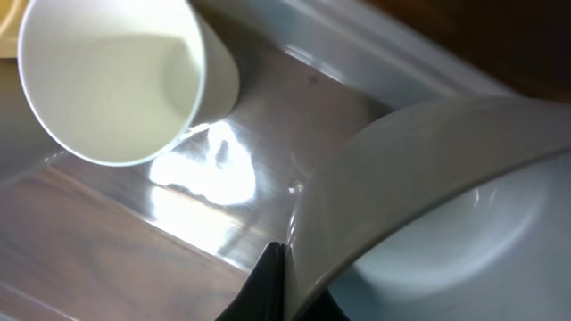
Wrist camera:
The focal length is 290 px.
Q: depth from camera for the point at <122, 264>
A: Around 9.4 inches
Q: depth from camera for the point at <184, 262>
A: Around 9.2 inches
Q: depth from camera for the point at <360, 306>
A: Around 5.0 inches
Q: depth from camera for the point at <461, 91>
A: Around 7.2 inches
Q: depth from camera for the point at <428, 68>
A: Around 7.2 inches
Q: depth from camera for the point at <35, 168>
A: Around 8.8 inches
